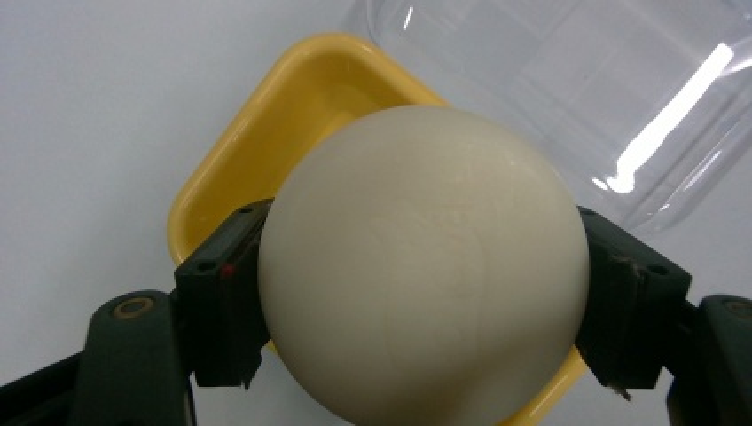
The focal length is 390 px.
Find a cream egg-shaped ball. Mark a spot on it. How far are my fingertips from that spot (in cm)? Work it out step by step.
Where the fingertips would meet: at (408, 238), depth ~ 11.4 cm
Cream egg-shaped ball: at (424, 254), depth ~ 6.7 cm
Forward = object depth - fingertip depth = 6.7 - 11.4 = -4.7 cm
Right of the fingertips ~ -0.1 cm
Down from the fingertips ~ 0.0 cm
Distance = sqrt(forward**2 + right**2 + down**2) = sqrt((-4.7)**2 + (-0.1)**2 + 0.0**2) = 4.7 cm
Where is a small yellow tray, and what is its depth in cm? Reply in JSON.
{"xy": [332, 80], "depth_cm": 12.8}
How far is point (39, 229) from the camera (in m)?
0.167
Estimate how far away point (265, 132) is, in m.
0.124
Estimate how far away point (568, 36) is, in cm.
14.2
